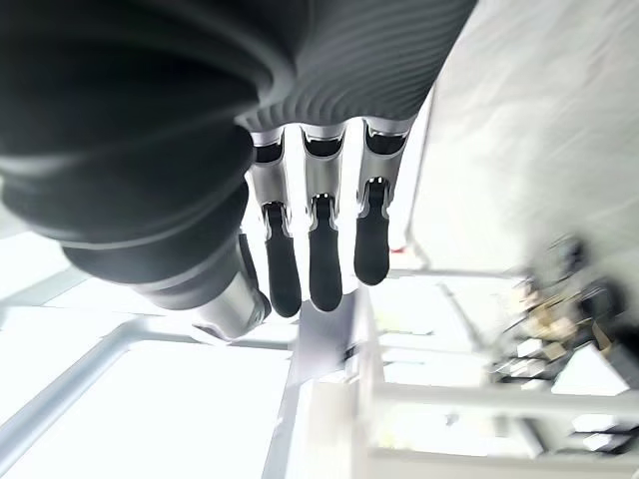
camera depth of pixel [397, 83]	9 cm
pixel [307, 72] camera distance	8 cm
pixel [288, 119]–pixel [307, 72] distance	2 cm
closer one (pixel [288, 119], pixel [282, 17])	Pixel [282, 17]
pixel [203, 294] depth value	8 cm
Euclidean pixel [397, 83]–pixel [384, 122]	2 cm
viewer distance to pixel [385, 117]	10 cm
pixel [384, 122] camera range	10 cm
